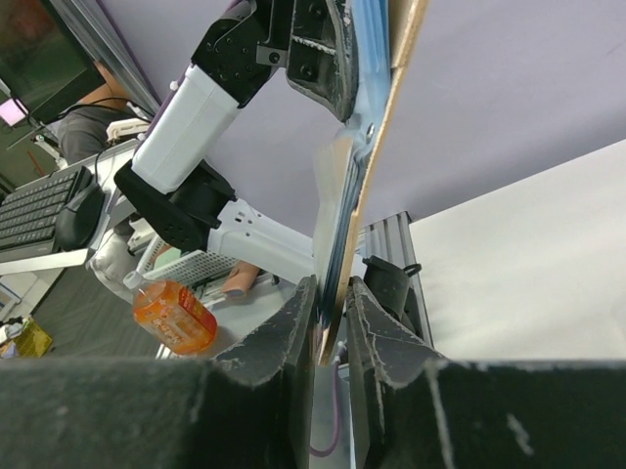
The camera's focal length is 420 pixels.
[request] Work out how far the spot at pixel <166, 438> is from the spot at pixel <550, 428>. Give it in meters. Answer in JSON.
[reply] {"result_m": 0.028}
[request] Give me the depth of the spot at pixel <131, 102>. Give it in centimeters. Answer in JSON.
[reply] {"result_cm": 74.5}
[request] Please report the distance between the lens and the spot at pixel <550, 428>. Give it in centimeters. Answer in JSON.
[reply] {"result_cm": 3.0}
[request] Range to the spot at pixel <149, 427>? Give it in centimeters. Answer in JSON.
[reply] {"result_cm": 3.2}
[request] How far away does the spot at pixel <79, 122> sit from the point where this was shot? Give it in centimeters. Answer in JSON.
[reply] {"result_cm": 133.5}
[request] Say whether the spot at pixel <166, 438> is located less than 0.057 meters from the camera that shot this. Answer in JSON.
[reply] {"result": true}
